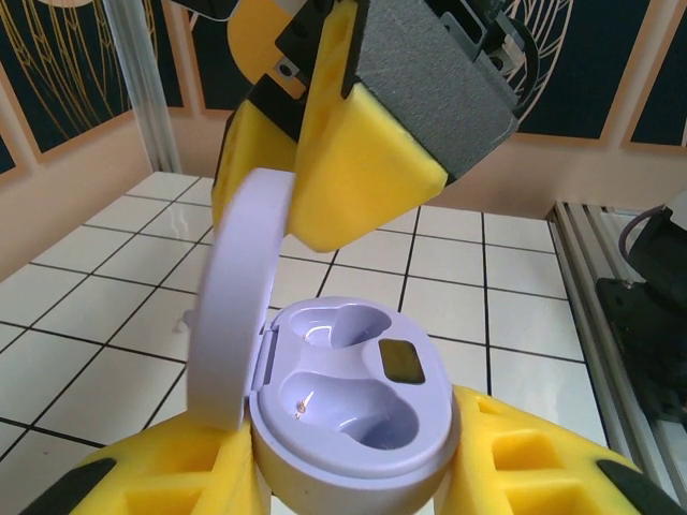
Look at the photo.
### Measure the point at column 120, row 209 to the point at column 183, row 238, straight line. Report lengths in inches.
5.9 inches.

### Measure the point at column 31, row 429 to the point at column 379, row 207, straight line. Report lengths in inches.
16.7 inches.

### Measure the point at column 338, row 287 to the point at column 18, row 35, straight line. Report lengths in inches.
20.3 inches.

